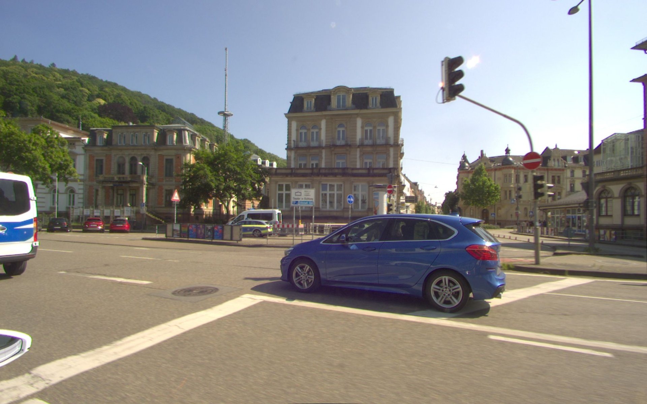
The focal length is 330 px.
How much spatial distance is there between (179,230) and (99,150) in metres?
35.1

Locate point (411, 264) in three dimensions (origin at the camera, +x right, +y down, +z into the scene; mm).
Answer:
(1446, 893, 5462)

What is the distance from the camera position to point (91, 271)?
8.42 meters

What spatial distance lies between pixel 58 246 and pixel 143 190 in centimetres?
3066

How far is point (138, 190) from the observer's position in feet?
151

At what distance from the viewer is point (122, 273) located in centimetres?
826

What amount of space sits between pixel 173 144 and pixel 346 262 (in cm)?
4659

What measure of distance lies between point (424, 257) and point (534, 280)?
535 centimetres

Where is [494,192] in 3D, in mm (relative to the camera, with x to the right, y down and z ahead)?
(35896, -3087, 69492)

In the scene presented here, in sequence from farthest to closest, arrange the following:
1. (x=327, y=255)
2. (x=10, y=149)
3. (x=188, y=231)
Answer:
(x=10, y=149)
(x=188, y=231)
(x=327, y=255)

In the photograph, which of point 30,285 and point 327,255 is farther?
point 30,285

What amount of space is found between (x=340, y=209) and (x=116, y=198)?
99.0 feet

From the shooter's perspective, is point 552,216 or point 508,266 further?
point 552,216

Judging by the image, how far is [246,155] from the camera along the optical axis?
138 ft

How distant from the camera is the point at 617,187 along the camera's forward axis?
30204 millimetres

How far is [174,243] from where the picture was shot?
61.9 ft

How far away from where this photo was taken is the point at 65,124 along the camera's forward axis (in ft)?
163

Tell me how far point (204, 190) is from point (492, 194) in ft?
198

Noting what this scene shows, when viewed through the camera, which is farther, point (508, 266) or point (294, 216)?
point (294, 216)

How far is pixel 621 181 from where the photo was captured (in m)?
29.8

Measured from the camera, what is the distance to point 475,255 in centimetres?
508

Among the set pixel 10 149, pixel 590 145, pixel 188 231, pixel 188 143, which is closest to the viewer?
pixel 590 145

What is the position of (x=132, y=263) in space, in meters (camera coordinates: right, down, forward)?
(-5.88, 1.64, 10.15)
